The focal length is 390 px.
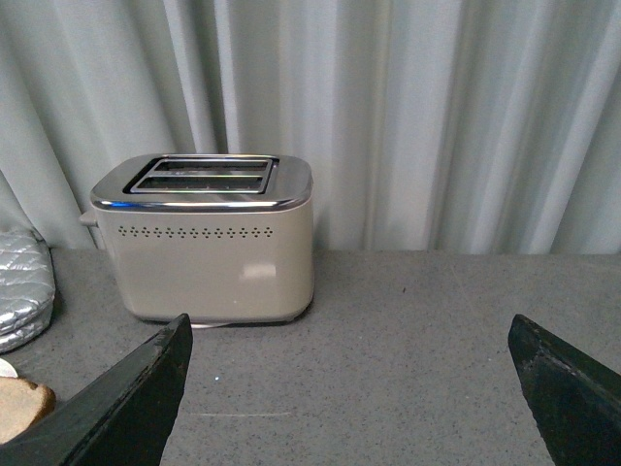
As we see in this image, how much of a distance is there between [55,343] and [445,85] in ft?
2.003

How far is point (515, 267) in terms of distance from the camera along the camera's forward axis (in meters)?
0.620

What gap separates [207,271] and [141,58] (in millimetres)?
312

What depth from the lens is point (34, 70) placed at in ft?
1.782

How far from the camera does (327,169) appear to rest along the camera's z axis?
61.0 cm

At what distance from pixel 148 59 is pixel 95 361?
403 mm

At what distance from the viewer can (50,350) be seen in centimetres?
47.2

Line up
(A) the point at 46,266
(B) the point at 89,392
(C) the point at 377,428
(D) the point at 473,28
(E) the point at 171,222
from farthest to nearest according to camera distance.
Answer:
1. (A) the point at 46,266
2. (D) the point at 473,28
3. (E) the point at 171,222
4. (C) the point at 377,428
5. (B) the point at 89,392

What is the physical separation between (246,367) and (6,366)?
0.282 metres

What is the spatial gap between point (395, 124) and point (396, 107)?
0.086ft

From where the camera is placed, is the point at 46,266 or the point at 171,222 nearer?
the point at 171,222

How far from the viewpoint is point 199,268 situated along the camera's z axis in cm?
44.4

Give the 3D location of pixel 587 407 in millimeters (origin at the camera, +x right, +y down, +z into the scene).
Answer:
(54, 33, 74)

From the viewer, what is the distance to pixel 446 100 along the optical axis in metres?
0.534

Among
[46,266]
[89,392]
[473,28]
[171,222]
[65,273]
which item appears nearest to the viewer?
[89,392]

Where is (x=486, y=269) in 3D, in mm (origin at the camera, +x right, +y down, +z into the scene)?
(281, 50, 615)

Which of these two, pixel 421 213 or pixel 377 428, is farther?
pixel 421 213

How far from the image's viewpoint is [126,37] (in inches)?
19.68

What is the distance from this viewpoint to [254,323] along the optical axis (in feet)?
1.670

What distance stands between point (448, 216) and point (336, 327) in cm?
31.0

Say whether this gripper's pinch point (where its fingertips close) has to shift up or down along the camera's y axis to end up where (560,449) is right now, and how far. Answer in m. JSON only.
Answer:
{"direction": "down", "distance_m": 0.023}

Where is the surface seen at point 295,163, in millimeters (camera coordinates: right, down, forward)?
(-20, -97, 504)

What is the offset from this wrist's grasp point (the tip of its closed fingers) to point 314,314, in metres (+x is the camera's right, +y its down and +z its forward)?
(-0.003, 0.081, 0.425)

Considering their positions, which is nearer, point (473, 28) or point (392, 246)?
point (473, 28)

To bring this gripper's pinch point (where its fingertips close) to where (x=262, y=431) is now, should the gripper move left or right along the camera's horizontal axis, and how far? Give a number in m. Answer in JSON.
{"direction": "left", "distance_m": 0.056}

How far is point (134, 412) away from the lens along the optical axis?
0.072 m

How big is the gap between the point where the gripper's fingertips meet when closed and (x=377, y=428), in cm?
32.9
